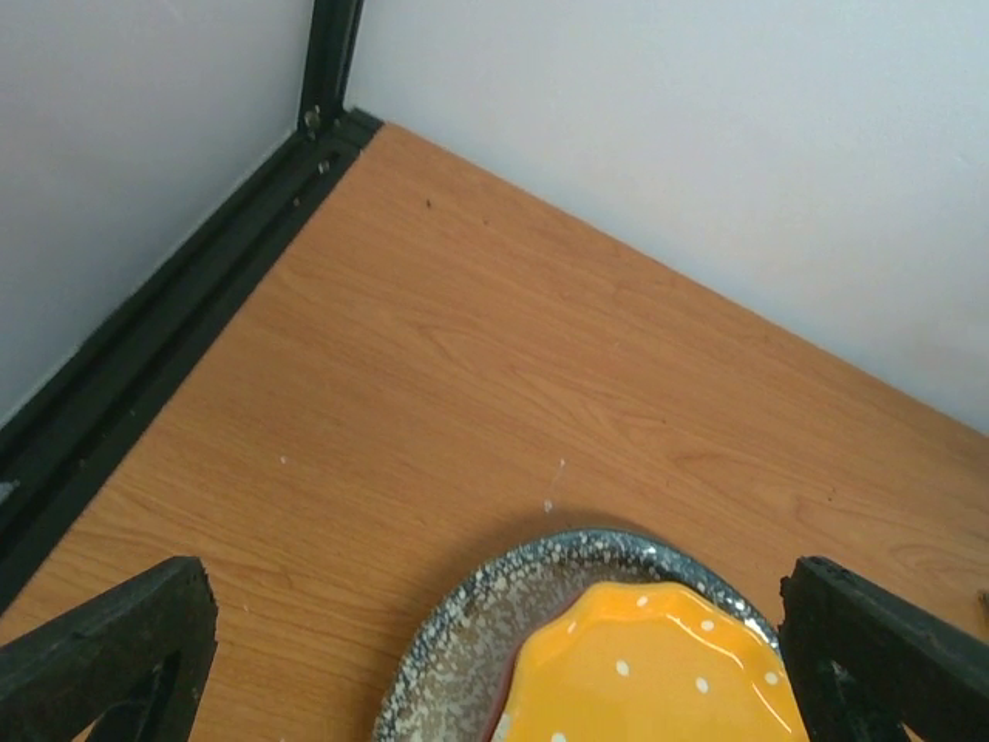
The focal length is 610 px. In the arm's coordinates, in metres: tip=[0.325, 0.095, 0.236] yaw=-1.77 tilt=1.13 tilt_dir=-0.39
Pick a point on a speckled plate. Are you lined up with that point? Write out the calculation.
Speckled plate: at (448, 634)
Going straight down, the gripper lands: below the image
Offset right in the image ≈ 0.059 m
Offset up in the image ≈ 0.049 m
Image right, in the arm's axes = (cos(yaw), sin(yaw)) = (cos(-1.77), sin(-1.77)) = (-0.198, -0.980)
Image up, in the arm's axes = (-sin(yaw), cos(yaw)) = (0.980, -0.198)
Move = offset right × image right + offset up × image up = 0.059 × (-0.198, -0.980) + 0.049 × (0.980, -0.198) = (0.036, -0.068) m
Goal = tip + move = (0.325, 0.095) + (0.036, -0.068) = (0.361, 0.027) m
Length of the move = √(0.036² + (-0.068)²) = 0.077 m
Lined up (within 0.02 m)? 0.077 ≥ 0.02, so no
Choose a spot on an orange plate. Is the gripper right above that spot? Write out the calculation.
Orange plate: at (649, 680)
Going straight down, the gripper lands: below the image
Offset right in the image ≈ 0.162 m
Offset up in the image ≈ 0.033 m
Image right, in the arm's axes = (cos(yaw), sin(yaw)) = (cos(-1.77), sin(-1.77)) = (-0.198, -0.980)
Image up, in the arm's axes = (-sin(yaw), cos(yaw)) = (0.980, -0.198)
Move = offset right × image right + offset up × image up = 0.162 × (-0.198, -0.980) + 0.033 × (0.980, -0.198) = (0.000, -0.165) m
Goal = tip + move = (0.325, 0.095) + (0.000, -0.165) = (0.325, -0.070) m
Length of the move = √(0.000² + (-0.165)²) = 0.165 m
Lined up (within 0.02 m)? 0.165 ≥ 0.02, so no
